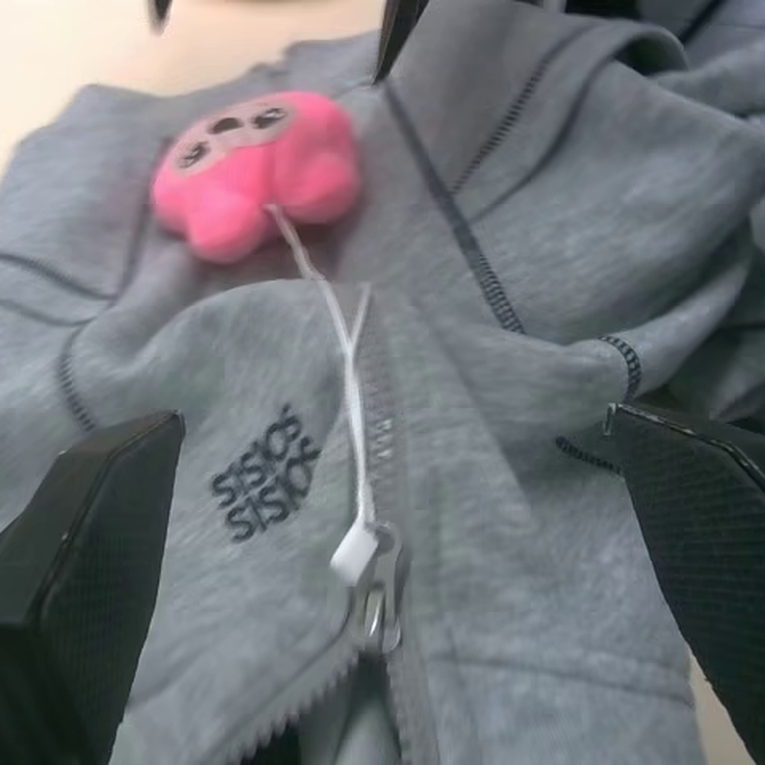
**how long the small dark printed logo in real life
Report lengths in centimetres. Just the number.**
3

